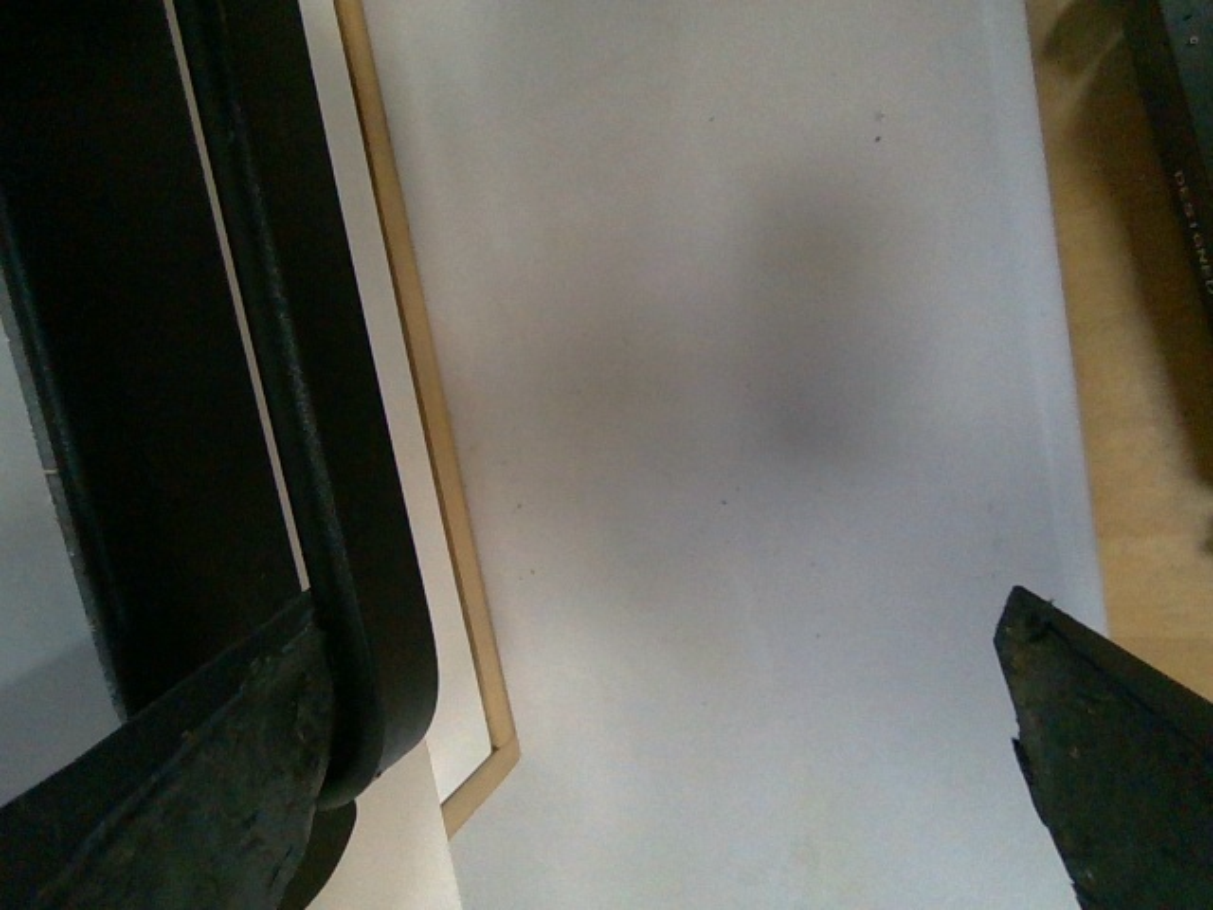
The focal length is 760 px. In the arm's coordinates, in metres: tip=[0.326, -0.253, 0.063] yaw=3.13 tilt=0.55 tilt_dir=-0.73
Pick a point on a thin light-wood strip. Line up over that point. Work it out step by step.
Thin light-wood strip: at (427, 380)
Going straight down, the gripper lands at: (834, 459)
Gap right in the image: about -0.152 m
Gap up in the image: about 0.018 m
Image right, in the arm's axes = (cos(yaw), sin(yaw)) = (cos(3.13), sin(3.13)) = (-1.000, 0.012)
Image up, in the arm's axes = (-sin(yaw), cos(yaw)) = (-0.012, -1.000)
Move = gap right * image right + gap up * image up = -0.152 * (-1.000, 0.012) + 0.018 * (-0.012, -1.000) = (0.152, -0.020) m
Goal = tip + move = (0.326, -0.253) + (0.152, -0.020) = (0.478, -0.273) m
Length of the move = sqrt(0.152^2 + (-0.020)^2) = 0.153 m
Lined up to begin with (within 0.02 m)? 0.153 >= 0.02, so no
